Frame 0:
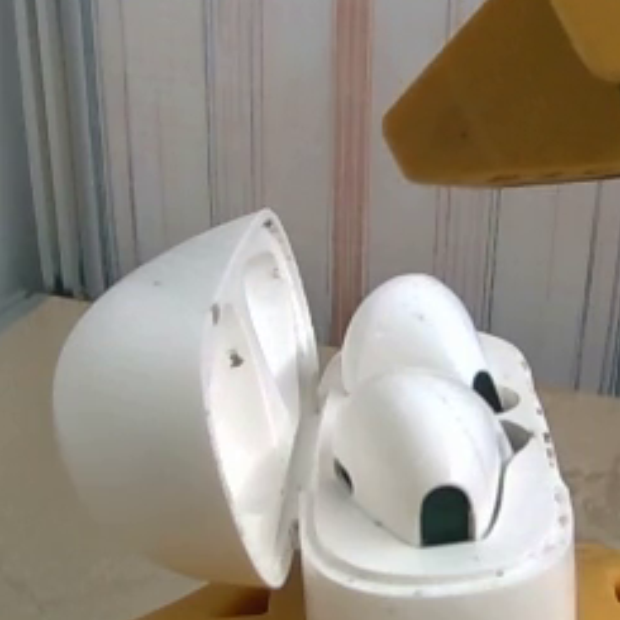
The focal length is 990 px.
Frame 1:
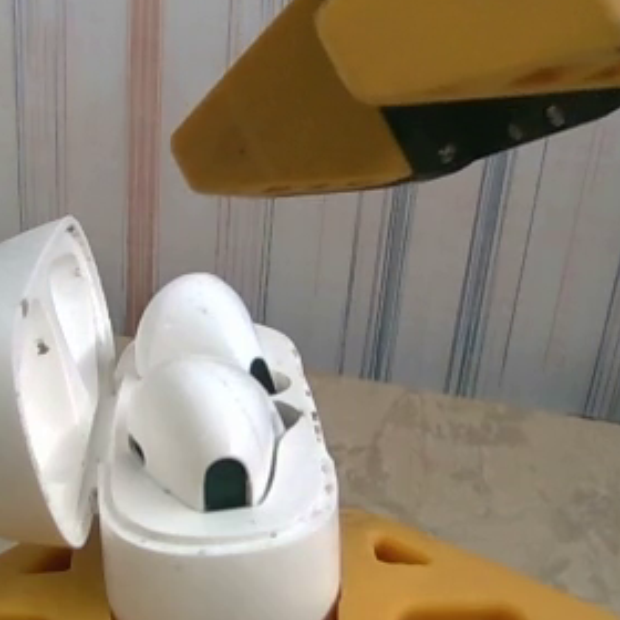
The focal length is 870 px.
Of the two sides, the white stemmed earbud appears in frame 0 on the right.
